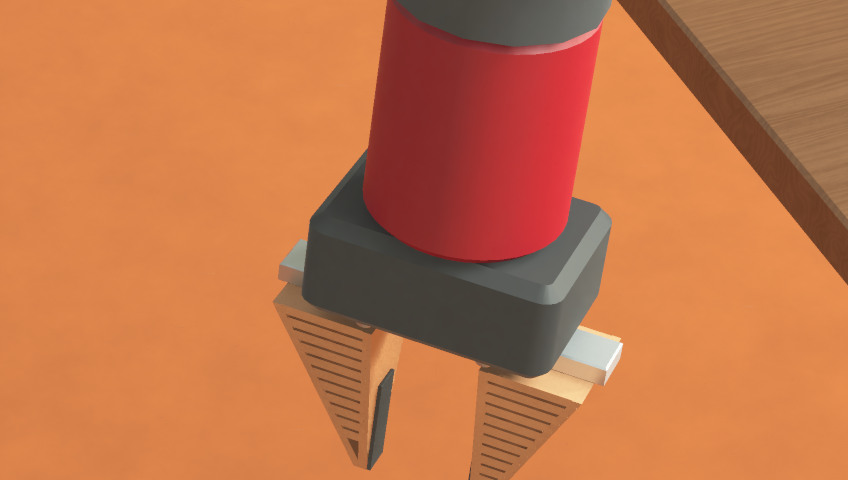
**Question:** Which one is less deep in the scene, point (342,399) or point (91,44)? Format: JSON
**Answer:** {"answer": "point (342,399)"}

**Question:** point (368,77) or point (400,47) nearer to camera
Format: JSON
**Answer:** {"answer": "point (400,47)"}

**Question:** Find which of point (451,136) and point (588,192) lies farther from the camera. Format: JSON
**Answer:** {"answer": "point (588,192)"}

